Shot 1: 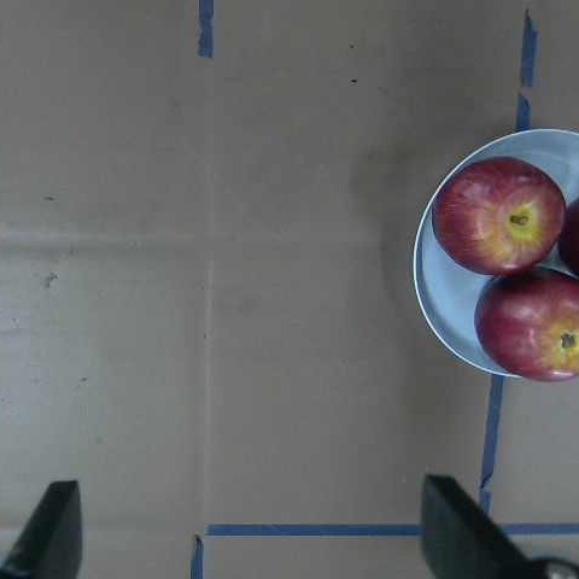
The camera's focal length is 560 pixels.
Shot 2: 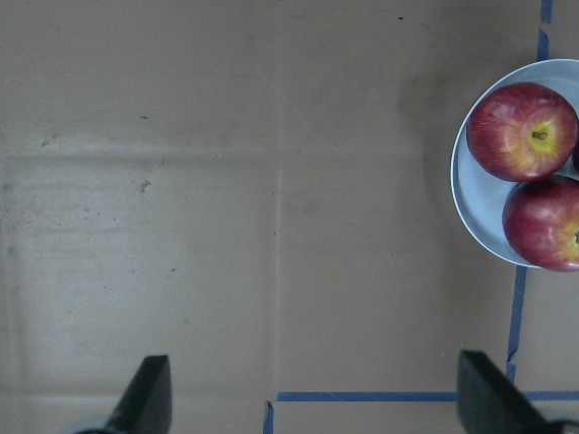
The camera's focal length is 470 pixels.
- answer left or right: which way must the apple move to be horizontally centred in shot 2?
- left
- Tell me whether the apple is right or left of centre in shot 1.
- right
